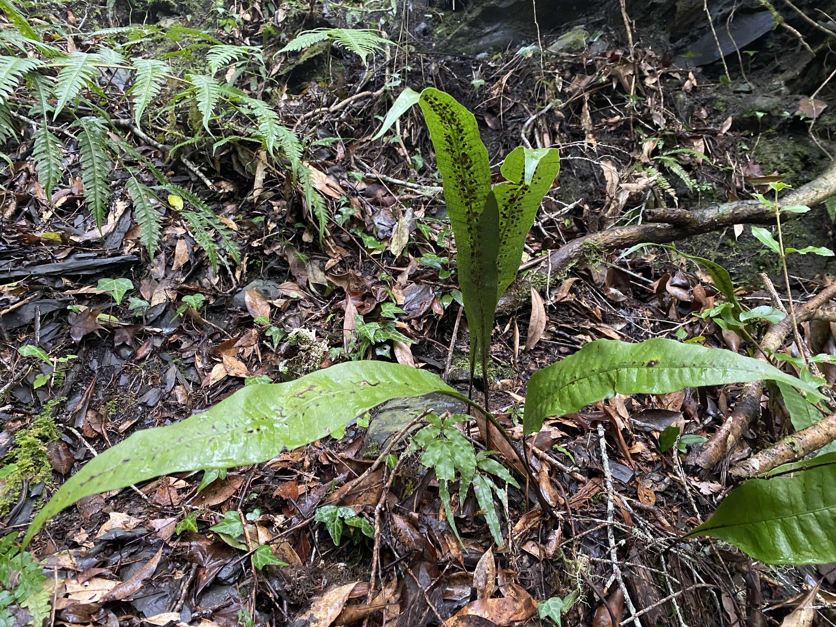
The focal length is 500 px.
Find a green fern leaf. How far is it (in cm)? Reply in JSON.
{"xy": [94, 165], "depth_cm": 48.5}
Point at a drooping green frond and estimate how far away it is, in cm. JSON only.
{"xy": [341, 40], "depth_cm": 69.5}
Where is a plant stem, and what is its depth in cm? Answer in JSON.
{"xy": [787, 282], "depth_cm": 46.4}
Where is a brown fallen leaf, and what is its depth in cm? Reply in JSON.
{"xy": [536, 320], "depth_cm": 60.4}
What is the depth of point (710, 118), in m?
0.963
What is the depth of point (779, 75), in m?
0.944
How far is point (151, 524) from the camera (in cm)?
45.8
